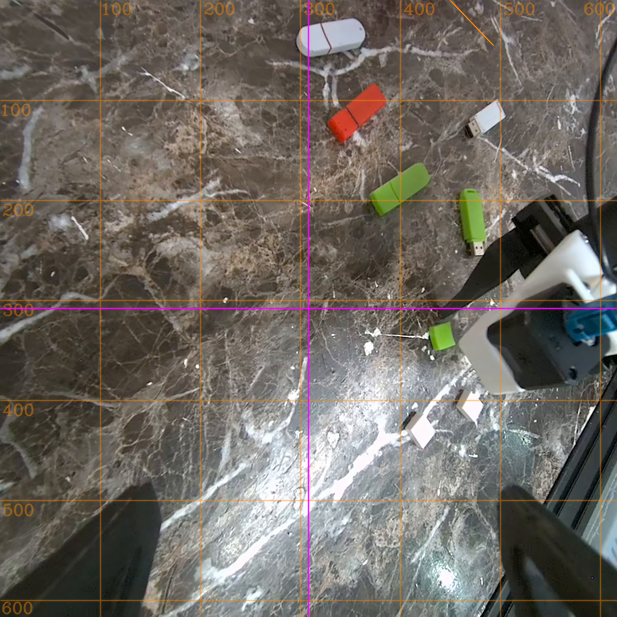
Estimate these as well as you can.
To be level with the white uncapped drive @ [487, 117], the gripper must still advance 30.3 centimetres.
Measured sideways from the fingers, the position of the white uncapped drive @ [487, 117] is 15.3 centimetres right.
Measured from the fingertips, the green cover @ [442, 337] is 20.2 centimetres away.
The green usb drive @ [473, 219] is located 27.0 centimetres from the end effector's fingertips.
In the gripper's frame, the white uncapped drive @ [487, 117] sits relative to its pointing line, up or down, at 9.2 centimetres up.
